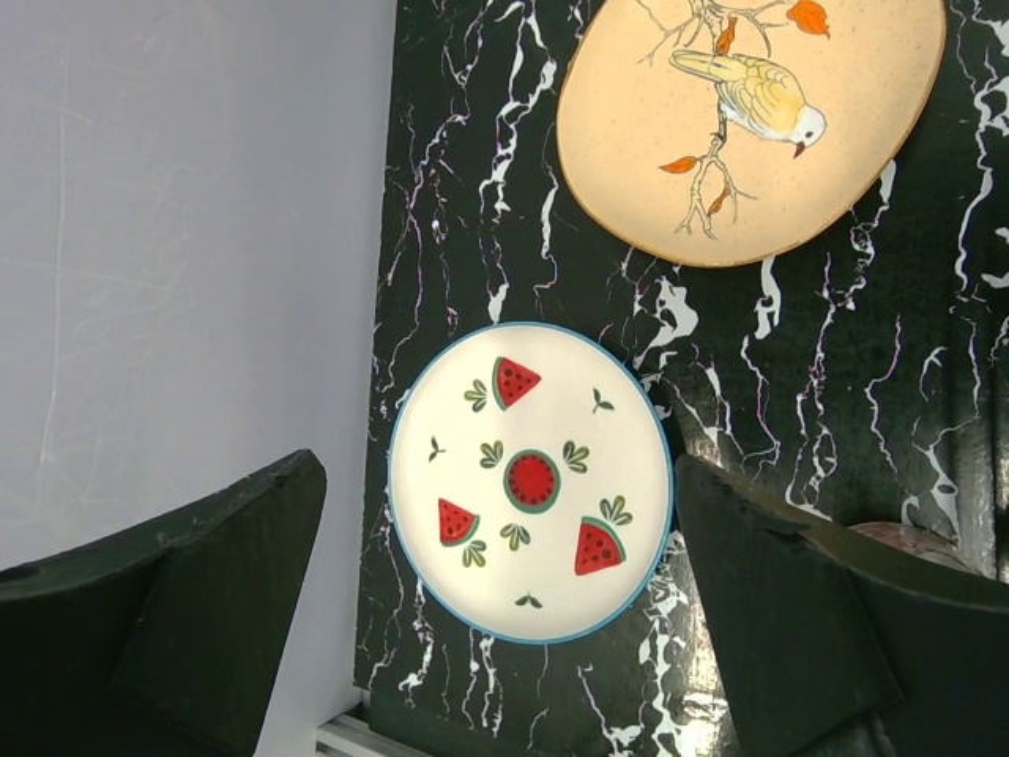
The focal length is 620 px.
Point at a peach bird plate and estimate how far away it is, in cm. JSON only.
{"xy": [727, 126], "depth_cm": 35.6}
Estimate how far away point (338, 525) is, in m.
0.490
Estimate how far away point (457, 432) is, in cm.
43.4
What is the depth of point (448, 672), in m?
0.439
